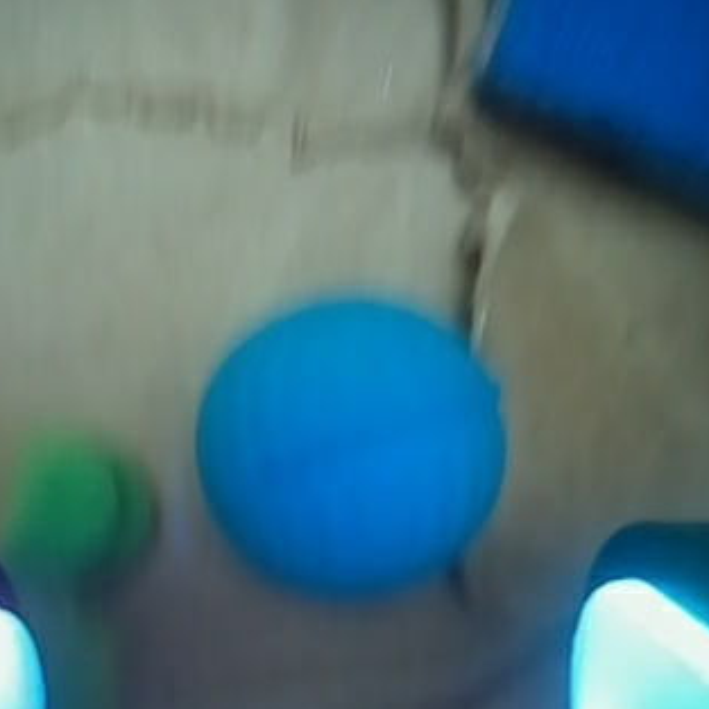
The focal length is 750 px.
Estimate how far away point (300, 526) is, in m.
0.086
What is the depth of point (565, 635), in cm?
12.4
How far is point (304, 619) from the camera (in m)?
0.119
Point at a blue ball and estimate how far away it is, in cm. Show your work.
Position in the image: (352, 433)
Endpoints: (198, 447), (504, 447)
Size in pixels = 504 - 198 = 306 px
True size ≈ 3.8 cm
Distance from the camera = focal length * true size / size in pixels = 750 * 3.8 / 306 = 9.3 cm
